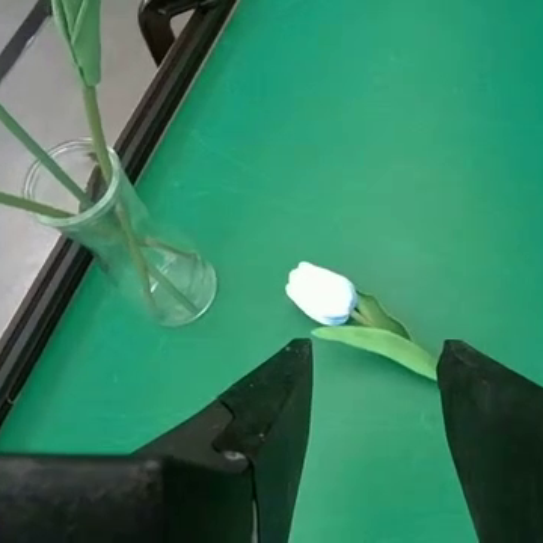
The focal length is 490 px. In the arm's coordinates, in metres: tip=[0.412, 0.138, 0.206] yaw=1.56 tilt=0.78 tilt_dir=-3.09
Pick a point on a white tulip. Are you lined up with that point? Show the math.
White tulip: pixel (323, 294)
Where the gripper would land, going straight down: (363, 449)
Gap right in the picture ≈ -0.023 m
Gap up in the picture ≈ 0.096 m
Picture right, in the arm's axes = (cos(yaw), sin(yaw)) = (cos(1.56), sin(1.56)) = (0.011, 1.000)
Picture up, in the arm's axes = (-sin(yaw), cos(yaw)) = (-1.000, 0.011)
Move = gap right × picture right + gap up × picture up = -0.023 × (0.011, 1.000) + 0.096 × (-1.000, 0.011) = (-0.096, -0.022) m
Target = tip + move = (0.412, 0.138) + (-0.096, -0.022) = (0.316, 0.116) m
Length of the move = √((-0.096)² + (-0.022)²) = 0.098 m
Lined up (within 0.02 m)? 0.098 ≥ 0.02, so no
